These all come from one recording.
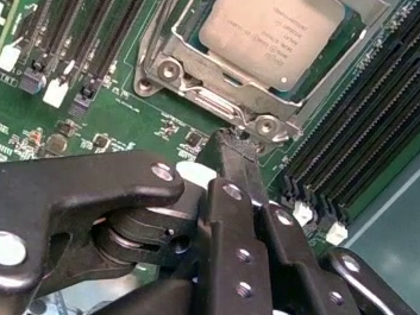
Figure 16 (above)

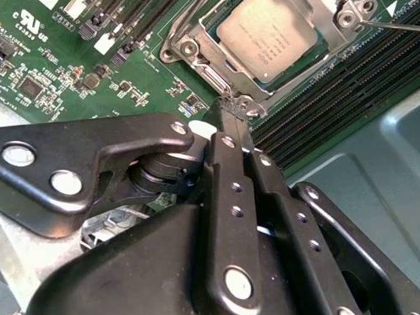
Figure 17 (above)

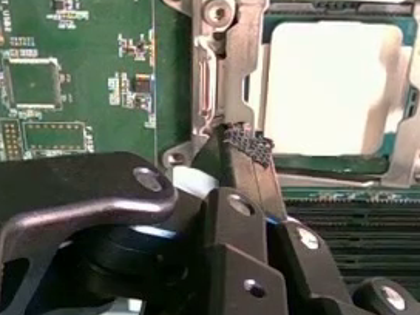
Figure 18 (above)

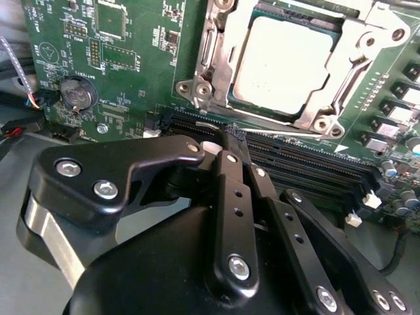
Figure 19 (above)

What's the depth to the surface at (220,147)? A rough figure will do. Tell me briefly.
About 5 inches.
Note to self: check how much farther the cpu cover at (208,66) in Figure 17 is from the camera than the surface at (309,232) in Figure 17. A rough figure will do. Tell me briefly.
4 inches, approximately.
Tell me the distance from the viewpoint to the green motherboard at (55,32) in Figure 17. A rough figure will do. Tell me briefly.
Around 7 inches.
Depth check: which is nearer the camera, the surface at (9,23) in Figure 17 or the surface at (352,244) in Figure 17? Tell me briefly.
That's the surface at (352,244) in Figure 17.
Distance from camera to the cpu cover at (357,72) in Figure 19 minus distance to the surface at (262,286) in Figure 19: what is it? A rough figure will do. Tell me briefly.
Roughly 2 inches farther from the camera.
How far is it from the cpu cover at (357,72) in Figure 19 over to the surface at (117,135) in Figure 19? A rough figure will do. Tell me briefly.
Roughly 6 inches.
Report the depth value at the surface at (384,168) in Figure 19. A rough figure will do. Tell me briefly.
6 inches.
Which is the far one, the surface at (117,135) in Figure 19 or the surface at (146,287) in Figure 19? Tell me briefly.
The surface at (117,135) in Figure 19 is the more distant one.
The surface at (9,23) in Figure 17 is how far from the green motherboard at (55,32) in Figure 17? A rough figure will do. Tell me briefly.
Just about 1 inch.
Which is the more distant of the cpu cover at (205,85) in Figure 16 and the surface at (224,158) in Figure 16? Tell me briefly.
The cpu cover at (205,85) in Figure 16 lies farther out.
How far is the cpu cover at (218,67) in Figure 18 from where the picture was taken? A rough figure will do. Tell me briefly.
Somewhere near 7 inches.
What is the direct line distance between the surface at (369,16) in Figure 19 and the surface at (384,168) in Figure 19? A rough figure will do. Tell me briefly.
About 4 inches apart.
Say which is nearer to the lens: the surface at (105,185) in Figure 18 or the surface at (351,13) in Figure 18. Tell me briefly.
The surface at (105,185) in Figure 18 is nearer the lens.
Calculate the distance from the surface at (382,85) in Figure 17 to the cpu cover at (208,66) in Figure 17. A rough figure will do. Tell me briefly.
Roughly 4 inches.
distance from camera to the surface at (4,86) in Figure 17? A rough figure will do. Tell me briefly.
Estimated at 8 inches.
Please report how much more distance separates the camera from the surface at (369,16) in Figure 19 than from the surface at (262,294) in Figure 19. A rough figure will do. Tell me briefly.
By about 2 inches.
